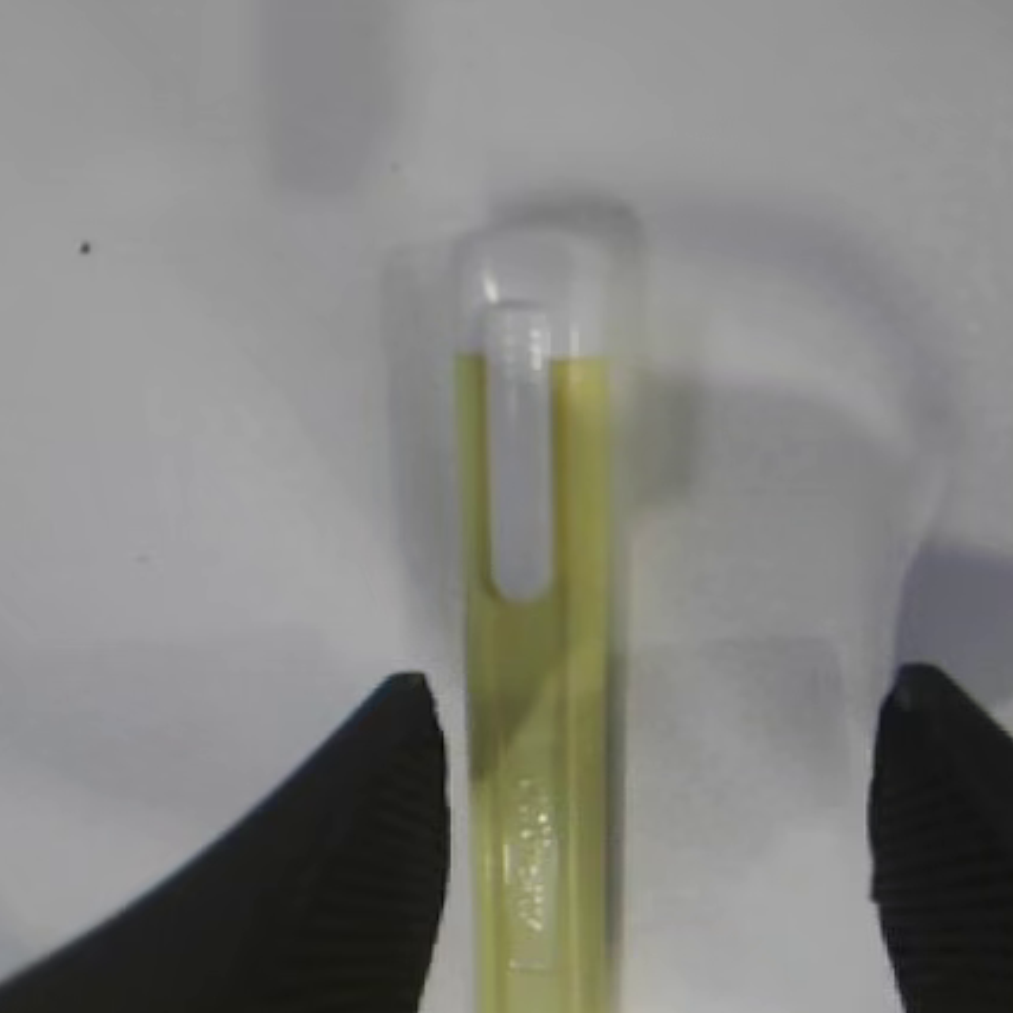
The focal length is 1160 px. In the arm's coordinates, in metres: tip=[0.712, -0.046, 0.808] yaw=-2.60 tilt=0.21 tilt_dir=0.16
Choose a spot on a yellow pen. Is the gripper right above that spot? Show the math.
Yellow pen: pixel (534, 717)
Spot straight below the gripper: (667, 652)
Error right in the image ≈ -0.015 m
Error up in the image ≈ -0.007 m
Image right, in the arm's axes = (cos(yaw), sin(yaw)) = (cos(-2.60), sin(-2.60)) = (-0.857, -0.516)
Image up, in the arm's axes = (-sin(yaw), cos(yaw)) = (0.516, -0.857)
Move = error right × image right + error up × image up = -0.015 × (-0.857, -0.516) + (-0.007) × (0.516, -0.857) = (0.009, 0.014) m
Target = tip + move = (0.712, -0.046) + (0.009, 0.014) = (0.721, -0.032) m
Length of the move = √(0.009² + 0.014²) = 0.017 m
Lined up (within 0.02 m)? 0.017 < 0.02, so yes
